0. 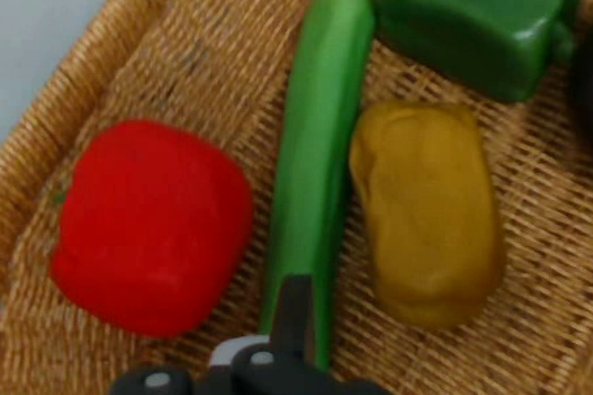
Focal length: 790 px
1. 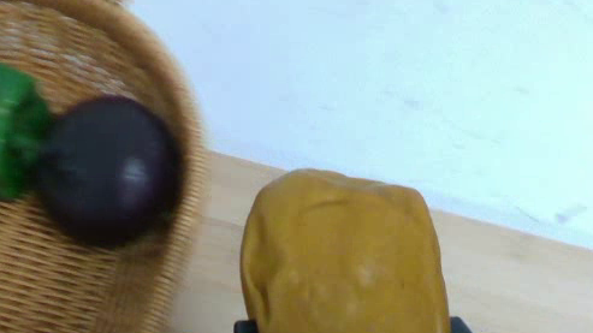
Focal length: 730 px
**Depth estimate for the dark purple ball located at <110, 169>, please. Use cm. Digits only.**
37.0

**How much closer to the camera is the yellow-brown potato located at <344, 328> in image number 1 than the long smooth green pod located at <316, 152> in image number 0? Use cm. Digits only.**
14.9

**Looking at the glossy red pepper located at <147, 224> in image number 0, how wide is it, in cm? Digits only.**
6.4

